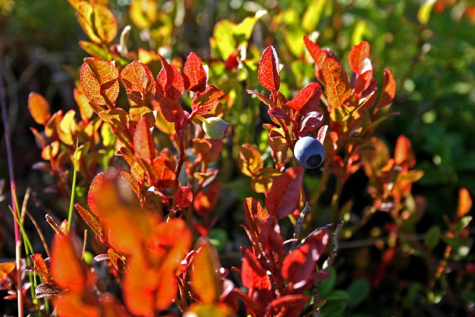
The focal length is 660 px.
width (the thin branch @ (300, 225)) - 2 millimetres
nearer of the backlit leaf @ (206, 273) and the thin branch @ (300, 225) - the backlit leaf
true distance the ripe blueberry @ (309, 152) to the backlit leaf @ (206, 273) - 49 millimetres
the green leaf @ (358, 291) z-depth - 222 millimetres
